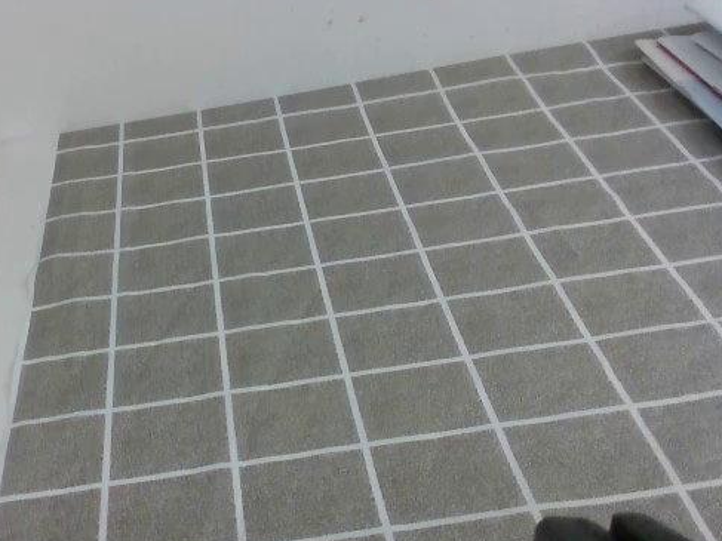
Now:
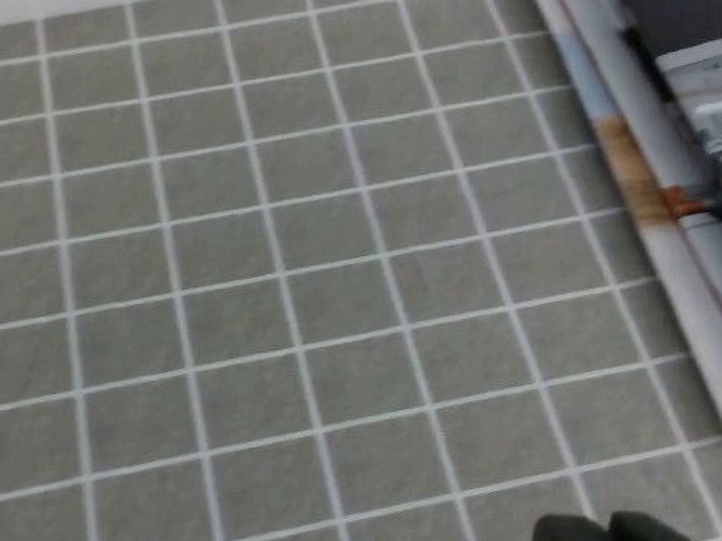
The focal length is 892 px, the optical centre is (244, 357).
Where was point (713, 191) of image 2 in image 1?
out of view
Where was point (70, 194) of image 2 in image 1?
[219, 207]
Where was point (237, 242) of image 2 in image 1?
[376, 231]
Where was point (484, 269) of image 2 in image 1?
[630, 236]
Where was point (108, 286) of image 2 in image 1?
[252, 263]
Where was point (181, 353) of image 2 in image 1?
[320, 305]
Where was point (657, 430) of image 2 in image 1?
out of view
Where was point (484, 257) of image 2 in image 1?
[628, 228]
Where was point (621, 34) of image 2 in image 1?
out of view
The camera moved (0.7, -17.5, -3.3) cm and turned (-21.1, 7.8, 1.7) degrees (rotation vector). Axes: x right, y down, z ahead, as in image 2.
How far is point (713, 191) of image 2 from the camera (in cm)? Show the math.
In image 1: out of view, so can't triangulate
Depth: about 41.8 cm
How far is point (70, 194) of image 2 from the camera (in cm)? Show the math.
In image 1: (219, 207)
Lens distortion: small
With the camera's turn undone = (219, 207) rotated by (21.1, -7.8, -1.7) degrees = (71, -174)
Parallax in y = -174 - 194 = -368 px
Pixels from centre = -174 - 357 = -531 px
Depth = (focal length * move down - pixels from centre * move ahead) / parallax = (892 * (-17.5) - (-531) * (-3.3)) / (-368) = (-15610 - 1752.3) / (-368) = -17362.3 / (-368) = 47.2 cm
